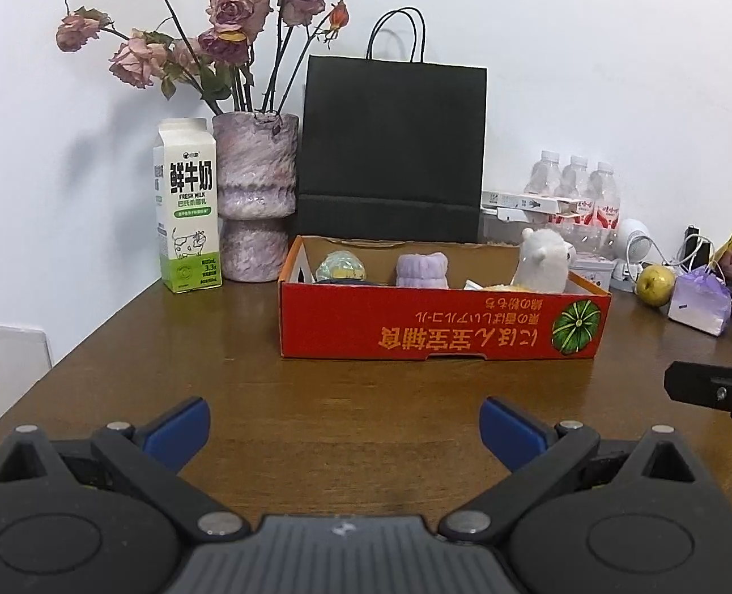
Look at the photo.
Input: How much distance separates the camera from the surface at (560,193)? No need to be exact.
Output: 68 cm
Input: Say how far the surface at (252,47) is from the surface at (108,114). No need to be exact.
Output: 34 cm
Input: depth check: the surface at (76,23) beyond the surface at (92,372)?
Output: Yes
Input: How far off is the surface at (252,47) from whoever took this picture? No need to be exact.
Output: 44 cm
Input: Compared with the surface at (108,114), is the surface at (500,298) closer to the camera?
Output: Yes
Input: Kindly provide the distance between the surface at (560,193) and the surface at (76,23). No need to be exact.
Output: 80 cm
